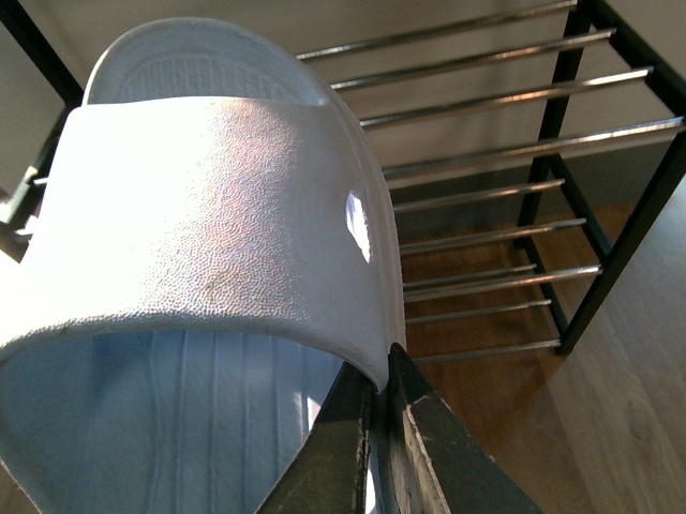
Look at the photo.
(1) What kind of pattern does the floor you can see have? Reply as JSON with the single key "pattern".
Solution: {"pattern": "wood grain"}
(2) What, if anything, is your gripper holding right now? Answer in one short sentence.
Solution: I'm holding a pale blue and white slide sandal.
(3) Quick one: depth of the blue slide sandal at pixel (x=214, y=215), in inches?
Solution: approx. 3.1 inches
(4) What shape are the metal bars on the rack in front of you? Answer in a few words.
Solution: Long, thin, straight rods
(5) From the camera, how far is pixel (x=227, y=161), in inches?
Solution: approx. 3.4 inches
